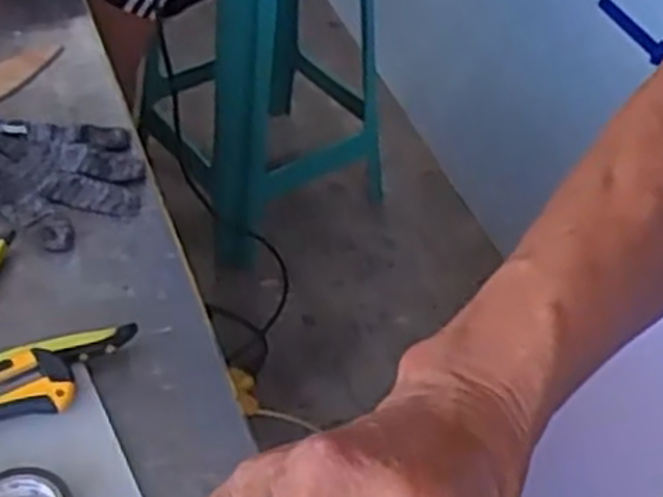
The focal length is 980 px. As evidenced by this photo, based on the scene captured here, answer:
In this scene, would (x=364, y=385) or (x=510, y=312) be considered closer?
(x=510, y=312)

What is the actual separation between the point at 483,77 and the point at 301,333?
67.5 centimetres

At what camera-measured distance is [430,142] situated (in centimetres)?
202.1

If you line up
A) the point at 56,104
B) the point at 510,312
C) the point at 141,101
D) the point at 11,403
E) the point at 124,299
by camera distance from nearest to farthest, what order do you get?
the point at 510,312 → the point at 11,403 → the point at 124,299 → the point at 56,104 → the point at 141,101

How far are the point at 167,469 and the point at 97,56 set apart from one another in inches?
17.05

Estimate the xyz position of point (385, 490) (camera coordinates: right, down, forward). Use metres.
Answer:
(0.014, 0.064, 0.260)

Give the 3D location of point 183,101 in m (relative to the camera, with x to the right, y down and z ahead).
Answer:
(-0.284, -0.282, 1.856)

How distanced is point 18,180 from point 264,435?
0.827 metres

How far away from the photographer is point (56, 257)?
2.264 feet

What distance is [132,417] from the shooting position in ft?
1.968

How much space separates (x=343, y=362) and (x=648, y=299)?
1242mm

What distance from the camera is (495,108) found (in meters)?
2.005

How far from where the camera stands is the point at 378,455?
0.885 ft

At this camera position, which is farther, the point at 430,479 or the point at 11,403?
the point at 11,403

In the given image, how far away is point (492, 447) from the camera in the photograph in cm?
31.2

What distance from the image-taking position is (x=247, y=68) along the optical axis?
191.3cm

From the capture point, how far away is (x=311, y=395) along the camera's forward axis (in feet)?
5.046

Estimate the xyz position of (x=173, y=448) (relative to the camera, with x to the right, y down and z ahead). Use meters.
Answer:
(-0.095, 0.121, 0.585)

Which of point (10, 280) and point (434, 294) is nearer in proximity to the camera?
point (10, 280)

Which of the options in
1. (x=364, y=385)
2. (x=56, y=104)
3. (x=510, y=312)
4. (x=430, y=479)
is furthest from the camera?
(x=364, y=385)

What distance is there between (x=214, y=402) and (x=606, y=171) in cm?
31.1

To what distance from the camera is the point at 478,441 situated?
0.311 m

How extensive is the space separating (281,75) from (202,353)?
139.5 centimetres
